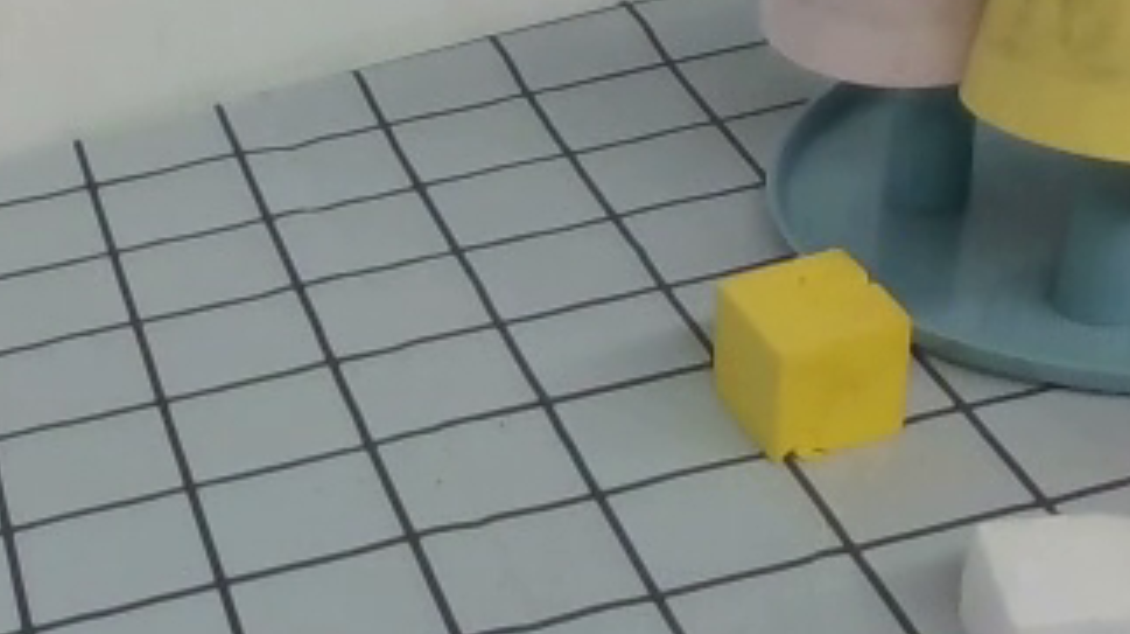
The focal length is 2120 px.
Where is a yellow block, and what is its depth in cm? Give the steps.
Pixel: (816, 348)
Edge pixels: (715, 375), (906, 334)
Span in pixels = sqrt((906 - 715)**2 + (375 - 334)**2) = 195 px
Real span ~ 5.0 cm
Distance from the camera = focal length * real span / span in pixels = 2120 * 5.0 / 195 = 54.4 cm
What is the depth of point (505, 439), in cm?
55.8
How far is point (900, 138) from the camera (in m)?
0.61
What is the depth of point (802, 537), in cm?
51.5
